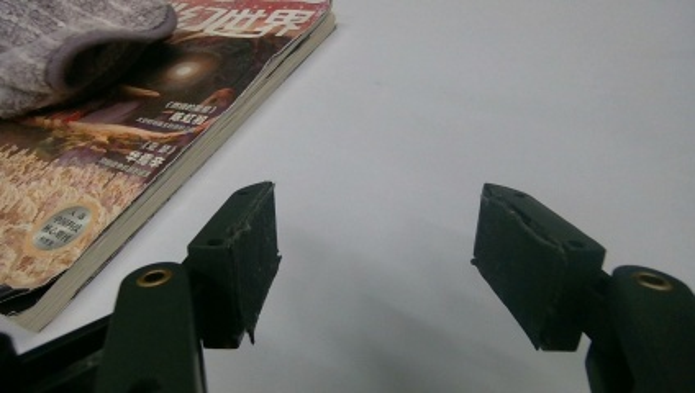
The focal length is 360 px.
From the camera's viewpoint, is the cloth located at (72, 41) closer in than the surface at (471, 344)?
no
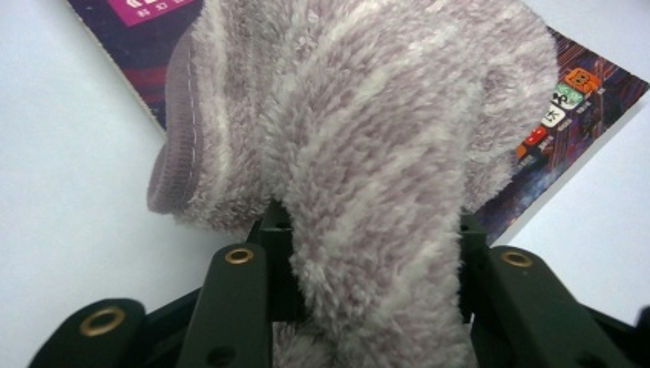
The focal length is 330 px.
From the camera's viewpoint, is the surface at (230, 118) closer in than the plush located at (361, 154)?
no
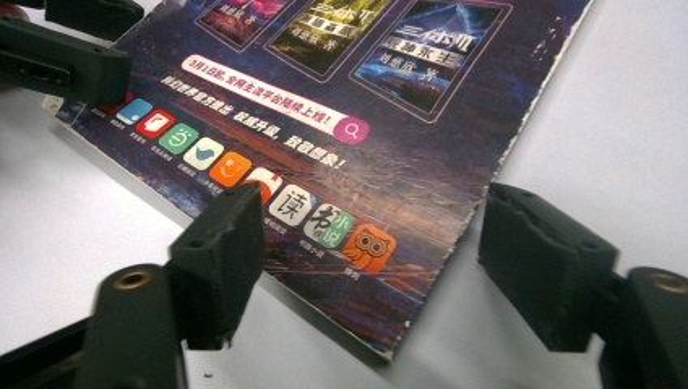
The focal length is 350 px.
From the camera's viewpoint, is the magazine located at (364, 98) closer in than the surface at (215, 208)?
no
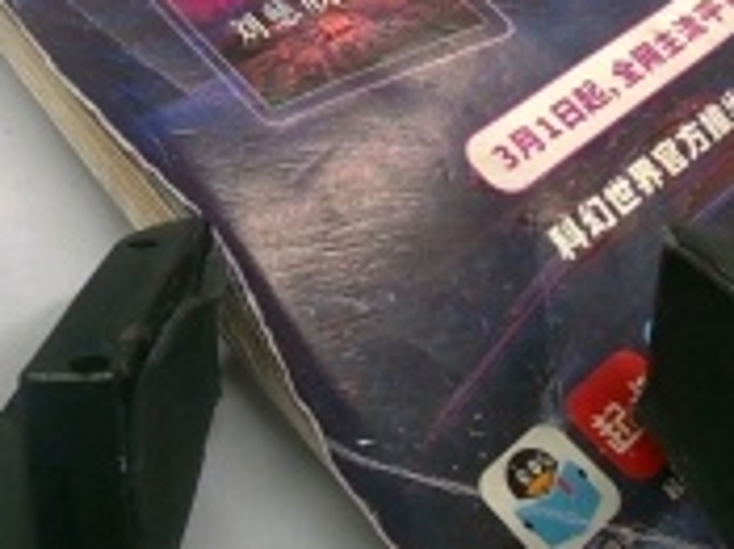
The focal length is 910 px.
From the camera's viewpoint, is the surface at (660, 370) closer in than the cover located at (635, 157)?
yes
